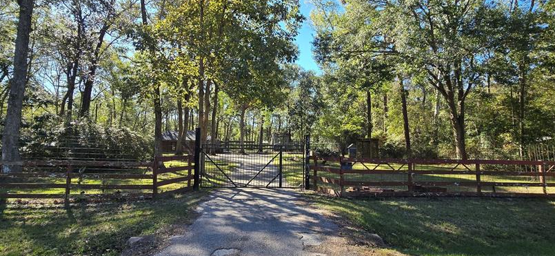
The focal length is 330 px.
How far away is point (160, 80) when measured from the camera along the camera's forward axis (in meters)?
14.7

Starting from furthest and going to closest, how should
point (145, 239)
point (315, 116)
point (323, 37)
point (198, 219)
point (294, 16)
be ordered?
1. point (315, 116)
2. point (323, 37)
3. point (294, 16)
4. point (198, 219)
5. point (145, 239)

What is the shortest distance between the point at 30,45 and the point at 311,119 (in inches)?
1179

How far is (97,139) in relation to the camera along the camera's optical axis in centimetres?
1579

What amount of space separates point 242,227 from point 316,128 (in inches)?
1299

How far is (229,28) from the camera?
1354 centimetres

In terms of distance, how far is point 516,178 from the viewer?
14.7 meters

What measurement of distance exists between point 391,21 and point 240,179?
1210cm

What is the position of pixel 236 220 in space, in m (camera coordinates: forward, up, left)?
(7.10, -1.98, 0.88)

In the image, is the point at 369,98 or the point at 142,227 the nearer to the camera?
the point at 142,227

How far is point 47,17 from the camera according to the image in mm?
22853

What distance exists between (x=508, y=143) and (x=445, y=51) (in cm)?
1363

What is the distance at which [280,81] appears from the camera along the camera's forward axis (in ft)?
49.0

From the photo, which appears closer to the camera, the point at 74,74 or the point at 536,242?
the point at 536,242

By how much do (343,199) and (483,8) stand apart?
12956mm

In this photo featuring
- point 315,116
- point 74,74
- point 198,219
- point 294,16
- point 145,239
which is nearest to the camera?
point 145,239

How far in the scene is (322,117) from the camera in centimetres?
3800

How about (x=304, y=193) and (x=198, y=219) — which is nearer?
(x=198, y=219)

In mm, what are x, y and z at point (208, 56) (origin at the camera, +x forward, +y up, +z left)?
(13178, 2894, 2794)

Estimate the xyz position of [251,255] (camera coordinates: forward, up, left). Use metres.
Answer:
(5.05, -1.94, 0.40)

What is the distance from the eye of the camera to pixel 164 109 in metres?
32.5

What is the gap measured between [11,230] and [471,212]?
10.9 meters

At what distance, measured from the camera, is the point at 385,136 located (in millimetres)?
33916
